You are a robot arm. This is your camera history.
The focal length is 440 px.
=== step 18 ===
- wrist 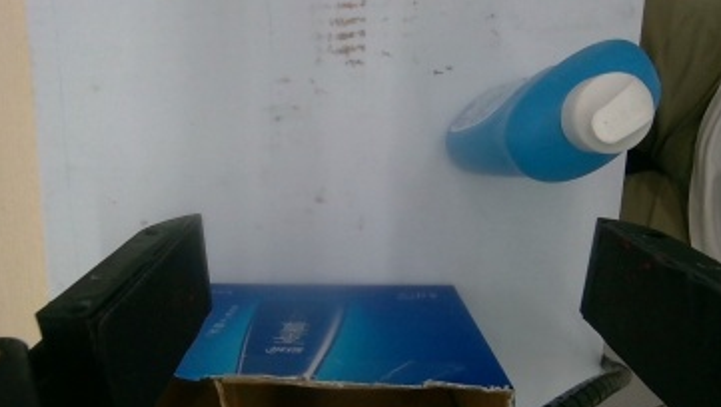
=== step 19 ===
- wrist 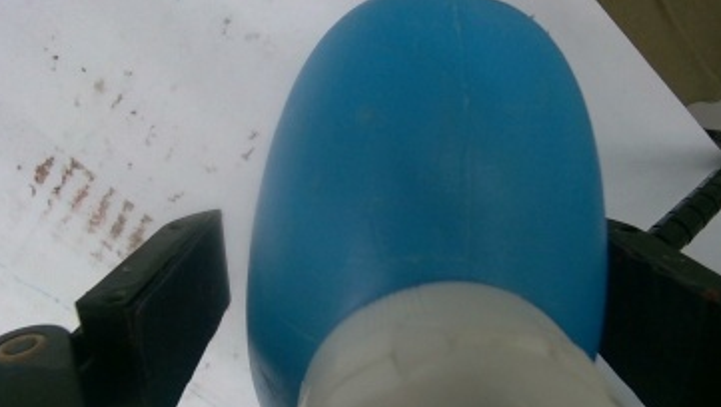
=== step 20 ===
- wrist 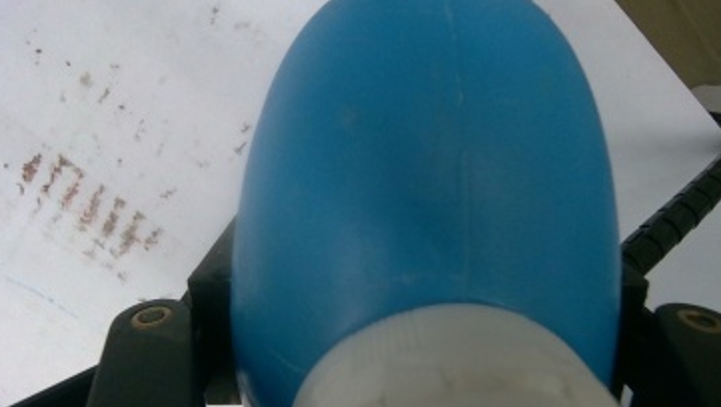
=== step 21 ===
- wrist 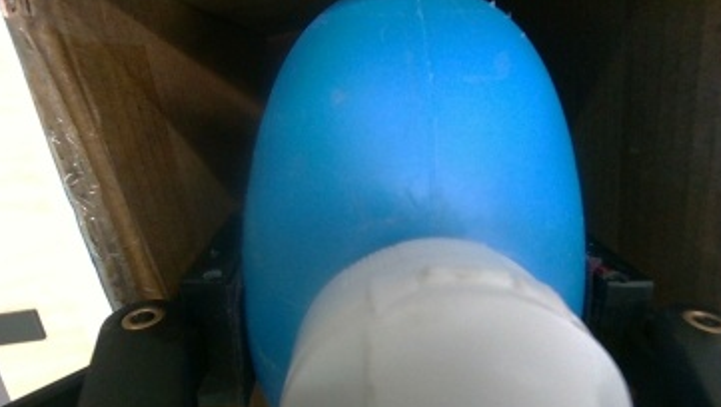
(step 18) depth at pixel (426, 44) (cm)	36.4
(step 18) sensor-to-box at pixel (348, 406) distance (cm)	33.7
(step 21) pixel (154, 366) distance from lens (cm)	5.8
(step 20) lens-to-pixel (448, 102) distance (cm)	7.6
